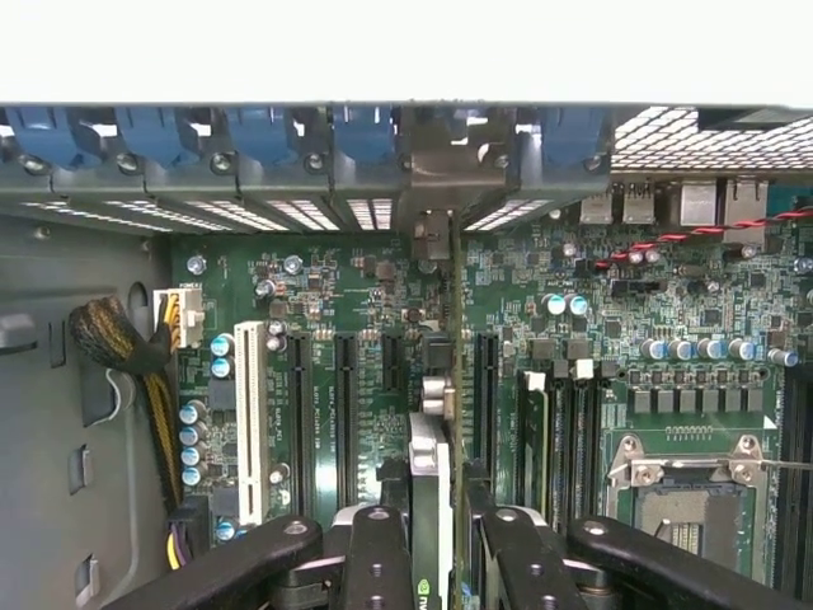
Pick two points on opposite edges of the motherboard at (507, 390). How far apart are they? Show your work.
Real span ~ 27.5 cm
Opposite edges: (179, 376), (781, 403)
Span in the image = sqrt((781 - 179)**2 + (403 - 376)**2) = 603 px
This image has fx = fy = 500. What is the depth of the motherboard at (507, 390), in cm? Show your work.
Distance = focal length * real span / span in the image = 500 * 27.5 / 603 = 22.8 cm
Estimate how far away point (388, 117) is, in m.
0.098
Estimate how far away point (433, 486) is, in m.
0.140
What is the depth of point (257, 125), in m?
0.095
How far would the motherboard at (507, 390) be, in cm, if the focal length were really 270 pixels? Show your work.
Distance = focal length * real span / span in the image = 270 * 27.5 / 603 = 12.3 cm
